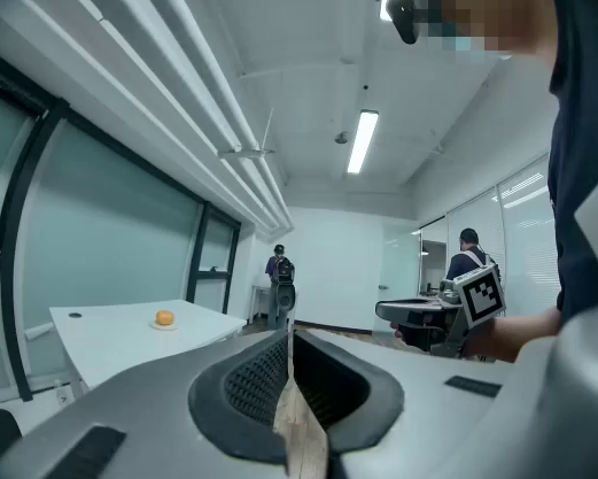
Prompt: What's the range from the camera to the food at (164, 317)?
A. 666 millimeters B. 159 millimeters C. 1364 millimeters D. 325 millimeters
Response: A

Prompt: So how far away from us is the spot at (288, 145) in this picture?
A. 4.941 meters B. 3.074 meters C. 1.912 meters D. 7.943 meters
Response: B

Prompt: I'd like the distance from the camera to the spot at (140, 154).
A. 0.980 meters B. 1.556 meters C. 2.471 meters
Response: A

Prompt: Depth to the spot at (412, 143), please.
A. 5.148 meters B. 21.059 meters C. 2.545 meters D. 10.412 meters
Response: C

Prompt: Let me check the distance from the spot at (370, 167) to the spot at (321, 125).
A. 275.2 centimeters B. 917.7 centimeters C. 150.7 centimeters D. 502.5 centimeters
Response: C

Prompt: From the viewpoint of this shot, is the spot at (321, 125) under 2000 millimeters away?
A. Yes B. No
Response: B

